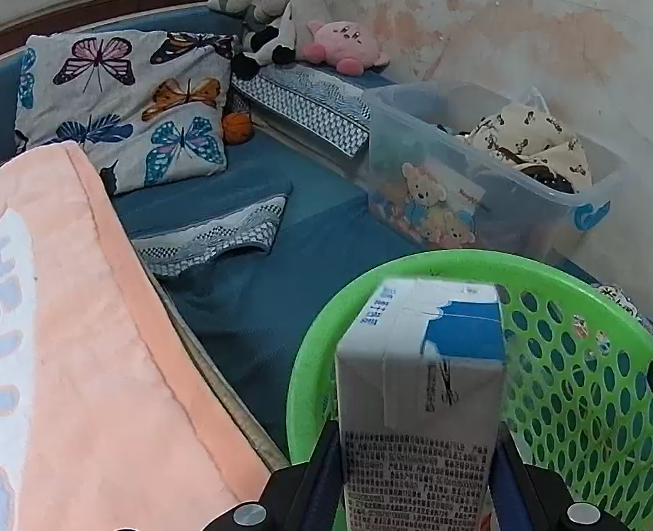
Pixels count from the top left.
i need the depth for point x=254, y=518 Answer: about 7.1 centimetres
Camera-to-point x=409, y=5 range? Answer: about 93.7 centimetres
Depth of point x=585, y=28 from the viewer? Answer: about 63.3 centimetres
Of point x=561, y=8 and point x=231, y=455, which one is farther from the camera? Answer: point x=561, y=8
